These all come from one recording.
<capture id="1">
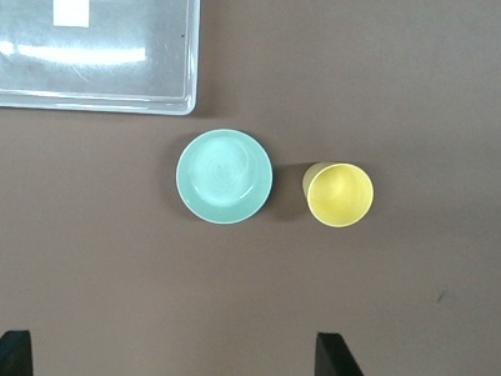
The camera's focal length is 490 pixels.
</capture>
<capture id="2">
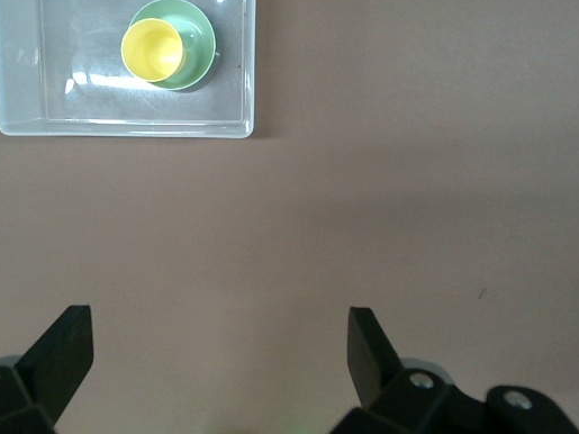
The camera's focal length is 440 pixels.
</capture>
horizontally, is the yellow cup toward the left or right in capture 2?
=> left
